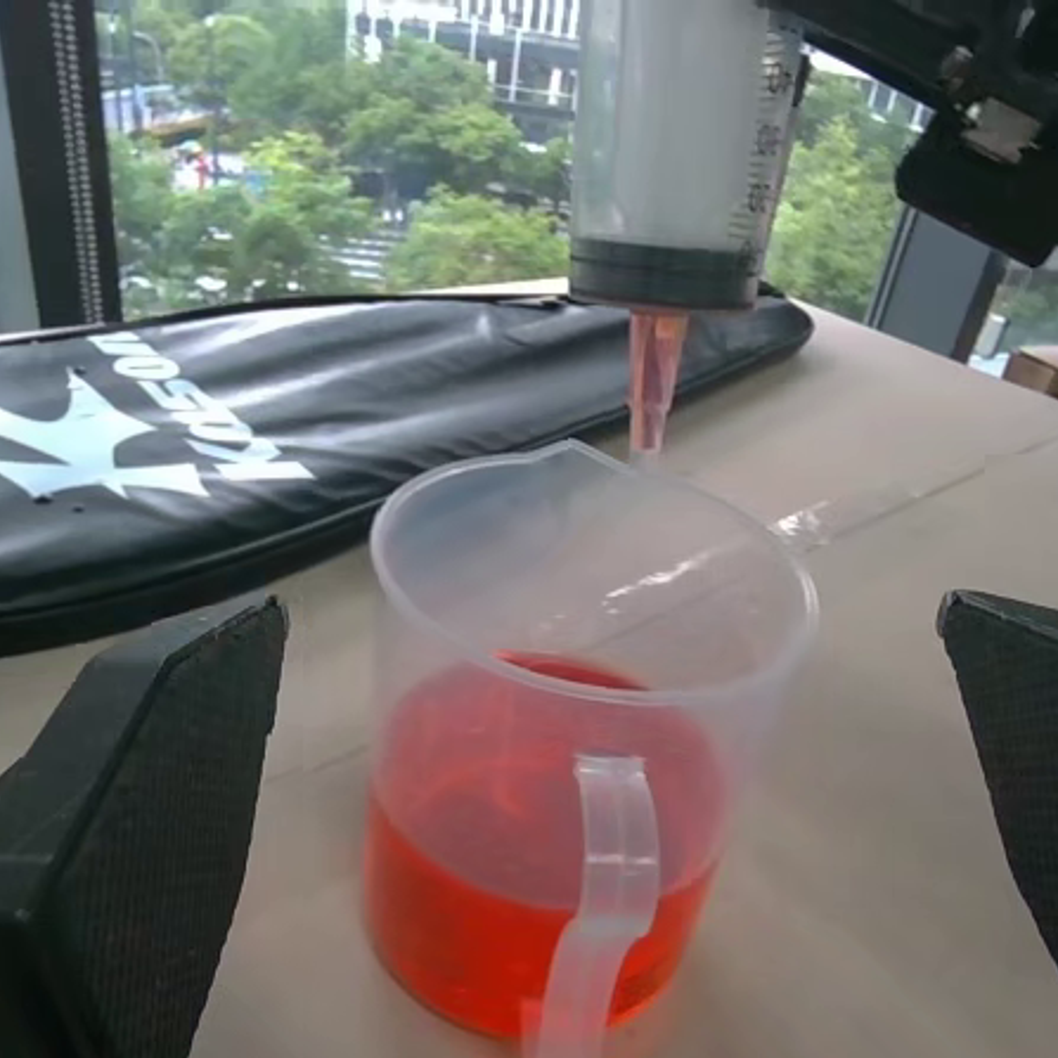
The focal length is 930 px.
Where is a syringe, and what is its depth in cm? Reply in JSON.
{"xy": [685, 145], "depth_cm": 20.9}
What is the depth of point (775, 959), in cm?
21.9
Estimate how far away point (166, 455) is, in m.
0.335
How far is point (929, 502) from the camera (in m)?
0.473
